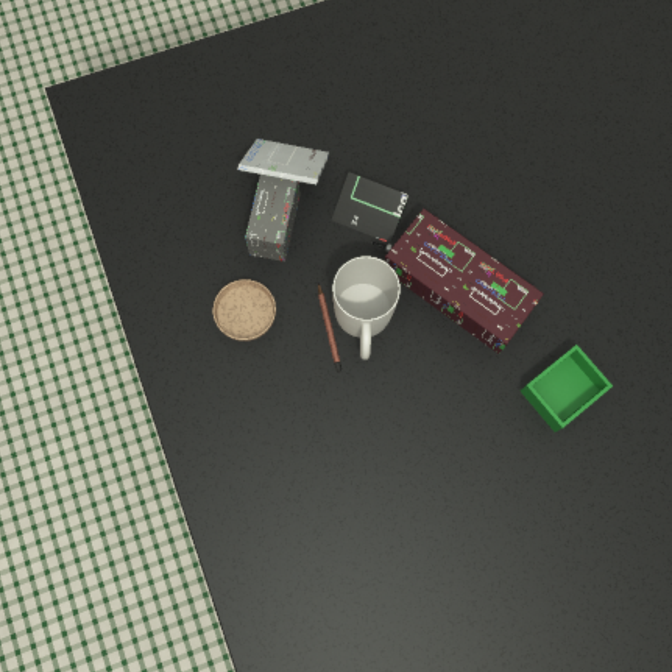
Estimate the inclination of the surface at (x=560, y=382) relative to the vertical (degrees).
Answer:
About 90°.
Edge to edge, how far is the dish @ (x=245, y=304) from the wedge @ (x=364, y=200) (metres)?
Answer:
About 0.119 m.
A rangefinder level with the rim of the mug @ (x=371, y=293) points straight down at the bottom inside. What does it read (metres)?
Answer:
About 0.086 m.
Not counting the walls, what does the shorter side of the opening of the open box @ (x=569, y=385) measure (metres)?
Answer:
About 0.053 m.
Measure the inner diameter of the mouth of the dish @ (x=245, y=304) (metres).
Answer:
About 0.069 m.
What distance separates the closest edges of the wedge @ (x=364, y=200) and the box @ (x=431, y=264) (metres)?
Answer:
About 0.013 m.
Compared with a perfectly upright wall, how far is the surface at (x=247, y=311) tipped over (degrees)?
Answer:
About 90°.
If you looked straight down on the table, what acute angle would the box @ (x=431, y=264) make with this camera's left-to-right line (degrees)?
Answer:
About 38°.
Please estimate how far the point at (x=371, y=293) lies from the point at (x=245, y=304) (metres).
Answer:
About 0.149 m.
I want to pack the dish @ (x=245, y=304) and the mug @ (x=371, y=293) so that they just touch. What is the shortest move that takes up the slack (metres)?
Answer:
About 0.067 m.
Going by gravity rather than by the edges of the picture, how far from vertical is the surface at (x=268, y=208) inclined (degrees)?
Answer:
About 90°.
